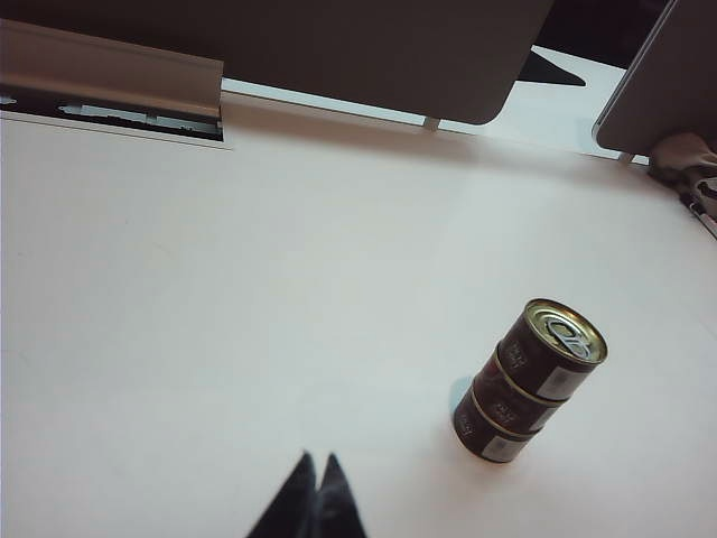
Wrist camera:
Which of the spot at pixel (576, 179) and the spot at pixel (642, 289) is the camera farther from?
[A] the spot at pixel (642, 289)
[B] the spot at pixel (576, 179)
B

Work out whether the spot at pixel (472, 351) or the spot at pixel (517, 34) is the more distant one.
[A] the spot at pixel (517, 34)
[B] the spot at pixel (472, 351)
A

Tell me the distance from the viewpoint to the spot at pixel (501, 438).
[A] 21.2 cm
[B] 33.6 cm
B

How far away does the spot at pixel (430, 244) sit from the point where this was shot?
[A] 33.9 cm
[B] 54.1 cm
B

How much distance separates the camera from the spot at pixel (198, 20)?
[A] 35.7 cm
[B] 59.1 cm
B

